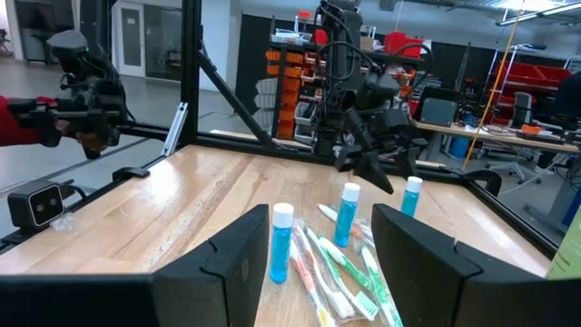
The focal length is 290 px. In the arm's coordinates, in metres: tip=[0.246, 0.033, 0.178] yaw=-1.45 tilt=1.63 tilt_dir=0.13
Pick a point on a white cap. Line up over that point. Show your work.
White cap: pixel (283, 208)
Spot straight below the gripper: below the image
Offset right in the image ~ -0.010 m
Offset up in the image ~ 0.196 m
Image right, in the arm's axes = (cos(yaw), sin(yaw)) = (cos(-1.45), sin(-1.45)) = (0.121, -0.993)
Image up, in the arm's axes = (-sin(yaw), cos(yaw)) = (0.993, 0.121)
Move = offset right * image right + offset up * image up = -0.010 * (0.121, -0.993) + 0.196 * (0.993, 0.121) = (0.193, 0.034) m
New position = tip + move = (0.246, 0.033) + (0.193, 0.034) = (0.439, 0.067) m
Length of the move = sqrt(0.193**2 + 0.034**2) = 0.196 m
Lined up before the move (within 0.02 m)? 0.196 >= 0.02, so no
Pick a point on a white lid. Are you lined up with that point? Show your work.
White lid: pixel (412, 189)
Spot straight below the gripper: below the image
Offset right in the image ~ 0.176 m
Offset up in the image ~ 0.297 m
Image right, in the arm's axes = (cos(yaw), sin(yaw)) = (cos(-1.45), sin(-1.45)) = (0.121, -0.993)
Image up, in the arm's axes = (-sin(yaw), cos(yaw)) = (0.993, 0.121)
Move = offset right * image right + offset up * image up = 0.176 * (0.121, -0.993) + 0.297 * (0.993, 0.121) = (0.316, -0.139) m
New position = tip + move = (0.246, 0.033) + (0.316, -0.139) = (0.562, -0.106) m
Length of the move = sqrt(0.316**2 + (-0.139)**2) = 0.345 m
Lined up (within 0.02 m)? 0.345 >= 0.02, so no
